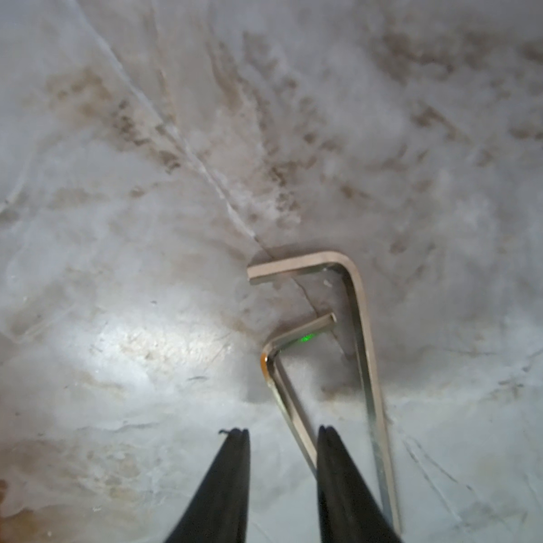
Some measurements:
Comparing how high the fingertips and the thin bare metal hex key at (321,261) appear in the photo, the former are lower.
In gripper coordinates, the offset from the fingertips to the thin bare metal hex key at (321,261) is 1 centimeter right, 5 centimeters up and 2 centimeters forward.
